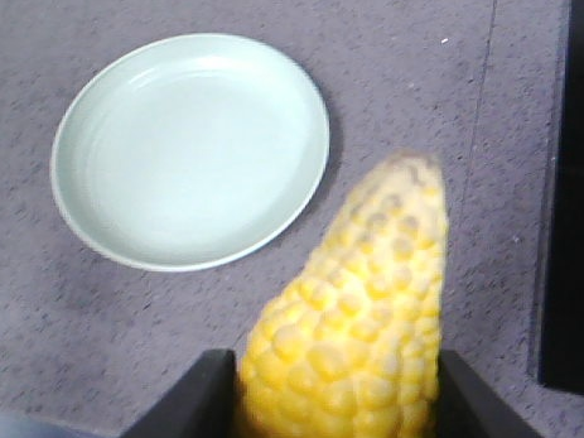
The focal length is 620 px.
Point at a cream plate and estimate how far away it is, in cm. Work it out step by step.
Position in the image: (191, 149)
Edge pixels: (53, 152), (327, 152)
Apparent span = 327 - 53 = 274 px
True span ≈ 19.4 cm
Depth = focal length · true span / apparent span = 620 · 19.4 / 274 = 43.9 cm
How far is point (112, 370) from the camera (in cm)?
39.6
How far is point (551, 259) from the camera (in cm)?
41.6
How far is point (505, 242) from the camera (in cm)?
41.6
